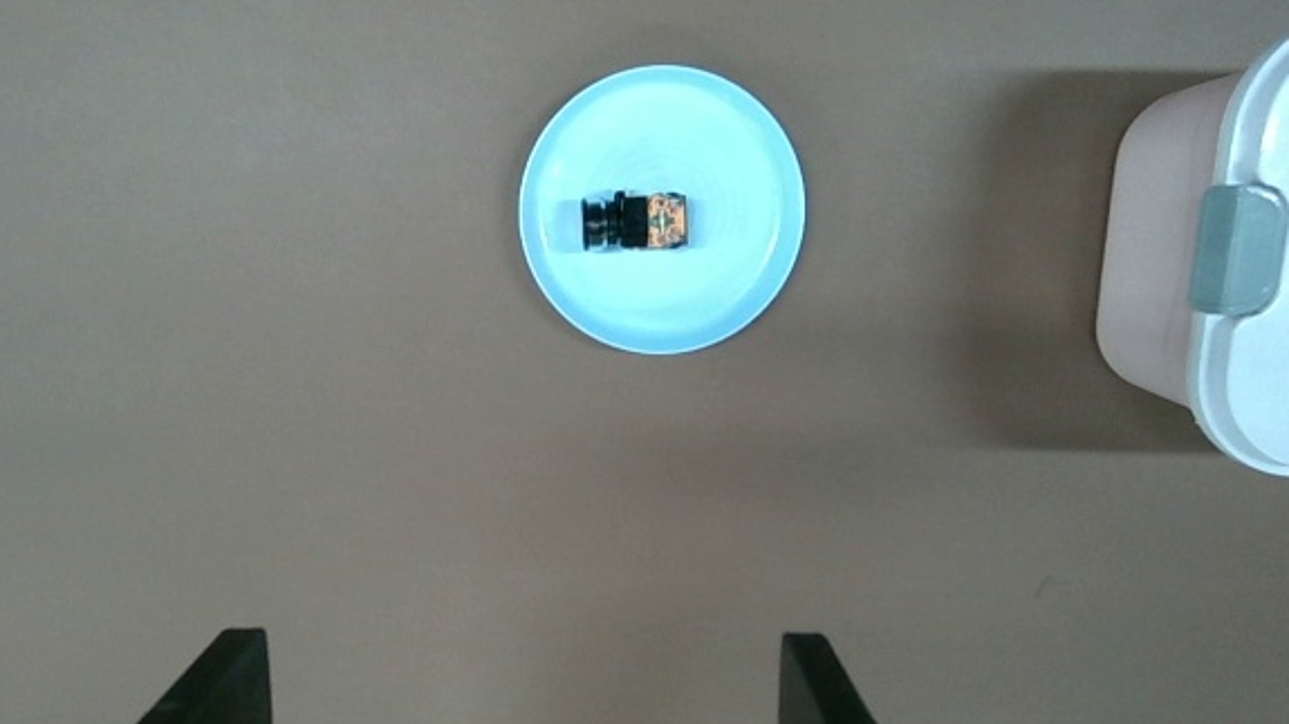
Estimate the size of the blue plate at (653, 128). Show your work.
Actual span: about 18.6 cm
Opposite edges: (663, 66), (663, 353)
Span in the image = 353 - 66 = 287 px
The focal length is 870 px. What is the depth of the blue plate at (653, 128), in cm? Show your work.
Distance from the camera = focal length * actual span / span in the image = 870 * 18.6 / 287 = 56.4 cm
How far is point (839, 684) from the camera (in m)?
0.13
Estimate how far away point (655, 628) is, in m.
0.64
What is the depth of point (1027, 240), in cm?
58.5
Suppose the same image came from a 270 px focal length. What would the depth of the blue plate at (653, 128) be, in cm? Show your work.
Distance from the camera = focal length * actual span / span in the image = 270 * 18.6 / 287 = 17.5 cm
